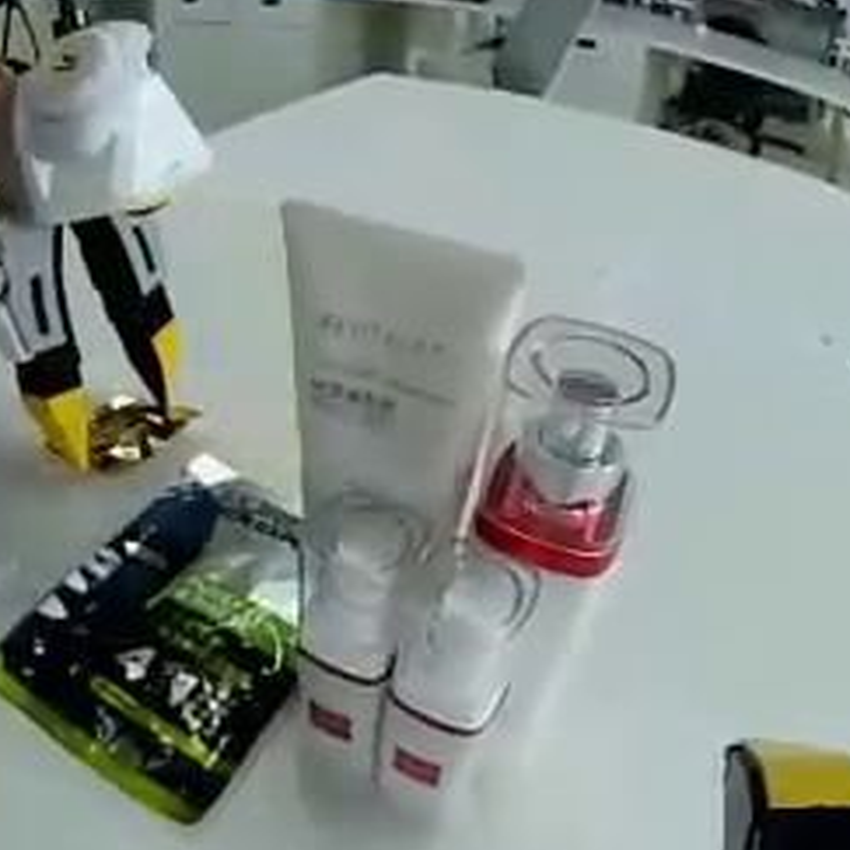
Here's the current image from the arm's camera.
### how wide is the white tube at 400,309, more than 2 centimeters? Reply YES or NO.
YES.

